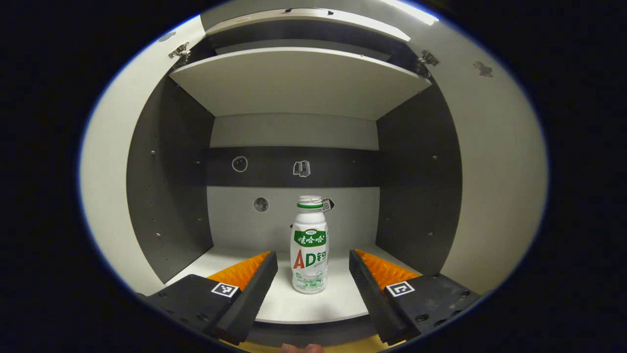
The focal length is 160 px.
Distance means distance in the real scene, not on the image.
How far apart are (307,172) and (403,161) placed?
0.259 metres

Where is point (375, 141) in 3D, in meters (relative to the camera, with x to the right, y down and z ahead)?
(0.204, -0.136, 0.467)

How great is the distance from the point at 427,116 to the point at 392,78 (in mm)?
119

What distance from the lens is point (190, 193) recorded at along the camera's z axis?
0.973 ft

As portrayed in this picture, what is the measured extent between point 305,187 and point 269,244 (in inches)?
8.68

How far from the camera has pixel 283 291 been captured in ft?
0.749

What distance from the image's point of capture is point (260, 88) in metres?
0.276

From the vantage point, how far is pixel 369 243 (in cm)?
45.7

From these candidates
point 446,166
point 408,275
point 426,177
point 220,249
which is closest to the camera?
point 408,275

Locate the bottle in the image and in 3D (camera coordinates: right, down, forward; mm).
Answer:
[309,245], at (-5, 112, 214)

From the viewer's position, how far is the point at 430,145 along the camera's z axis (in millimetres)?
253

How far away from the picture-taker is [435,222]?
0.232 meters

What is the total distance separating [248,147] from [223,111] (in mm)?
150

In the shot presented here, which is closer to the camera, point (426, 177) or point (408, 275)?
point (408, 275)

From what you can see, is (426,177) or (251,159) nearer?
(426,177)

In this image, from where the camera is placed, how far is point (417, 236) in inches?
10.96

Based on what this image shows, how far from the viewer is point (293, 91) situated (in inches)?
11.97

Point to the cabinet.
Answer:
(166,196)

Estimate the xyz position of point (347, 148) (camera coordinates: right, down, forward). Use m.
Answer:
(0.101, -0.103, 0.450)
